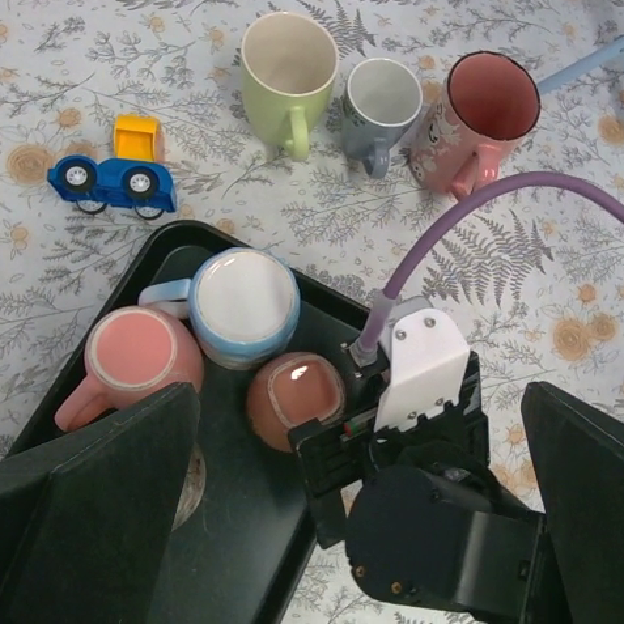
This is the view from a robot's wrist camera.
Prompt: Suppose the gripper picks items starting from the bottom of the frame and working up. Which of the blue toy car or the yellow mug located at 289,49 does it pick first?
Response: The blue toy car

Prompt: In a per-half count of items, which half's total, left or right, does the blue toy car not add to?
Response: Right

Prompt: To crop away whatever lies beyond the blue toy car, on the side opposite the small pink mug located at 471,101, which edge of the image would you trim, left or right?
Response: Left

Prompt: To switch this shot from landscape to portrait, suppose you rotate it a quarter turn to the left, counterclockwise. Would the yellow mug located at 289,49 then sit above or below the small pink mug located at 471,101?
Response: Below

